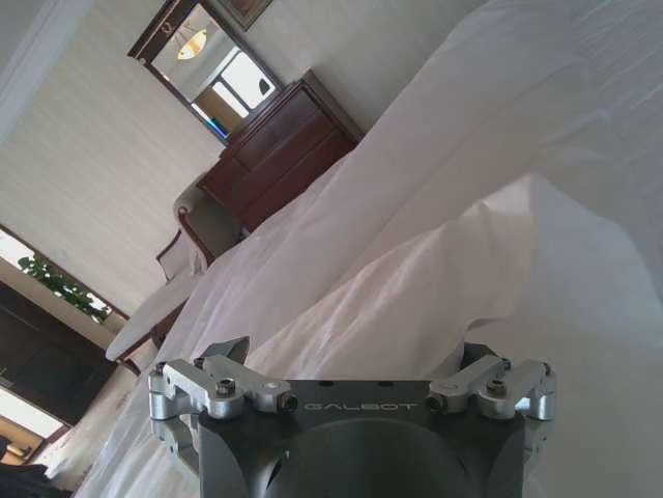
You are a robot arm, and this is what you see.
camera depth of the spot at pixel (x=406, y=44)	290 centimetres
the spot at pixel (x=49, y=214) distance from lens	379 centimetres
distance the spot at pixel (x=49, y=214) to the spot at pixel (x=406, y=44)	350 centimetres
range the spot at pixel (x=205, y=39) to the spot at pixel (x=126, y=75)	71 centimetres
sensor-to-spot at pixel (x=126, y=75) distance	313 centimetres
